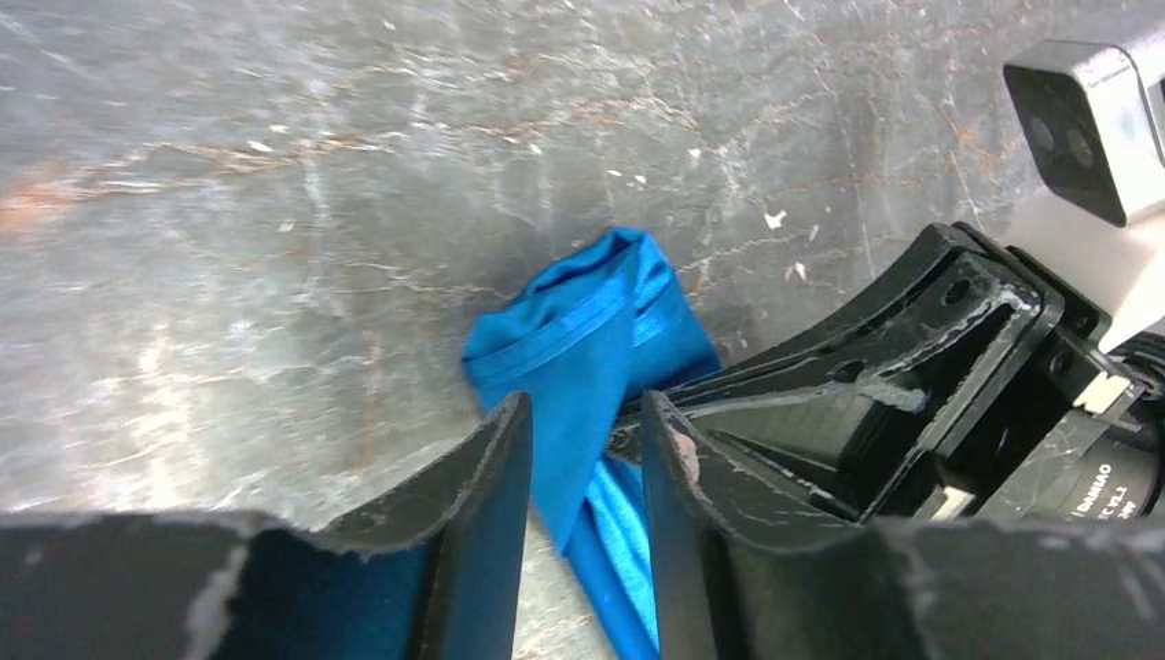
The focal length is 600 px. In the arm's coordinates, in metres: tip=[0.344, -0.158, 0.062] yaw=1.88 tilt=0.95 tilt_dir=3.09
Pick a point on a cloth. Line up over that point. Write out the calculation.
Cloth: pixel (596, 337)
Spot straight below the gripper: (515, 386)
Error right in the picture ≈ 0.015 m
Error up in the picture ≈ 0.017 m
Picture right, in the arm's axes = (cos(yaw), sin(yaw)) = (cos(1.88), sin(1.88)) = (-0.304, 0.953)
Picture up, in the arm's axes = (-sin(yaw), cos(yaw)) = (-0.953, -0.304)
Move = error right * picture right + error up * picture up = 0.015 * (-0.304, 0.953) + 0.017 * (-0.953, -0.304) = (-0.021, 0.009) m
Target = tip + move = (0.344, -0.158) + (-0.021, 0.009) = (0.323, -0.149) m
Distance to move = sqrt((-0.021)^2 + 0.009^2) = 0.023 m
Already lined up (within 0.02 m)? 0.023 >= 0.02, so no
